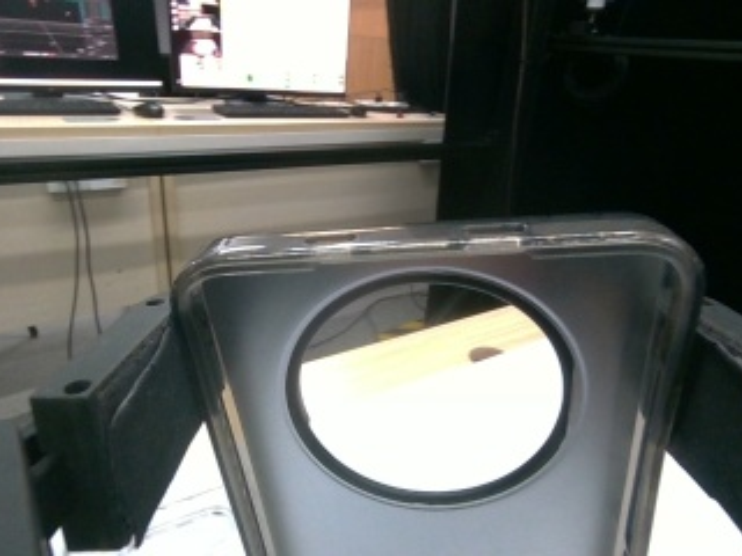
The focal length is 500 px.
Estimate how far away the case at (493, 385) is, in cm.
7.8
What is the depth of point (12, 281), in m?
1.226
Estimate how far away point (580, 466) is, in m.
0.084
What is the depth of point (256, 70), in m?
1.723
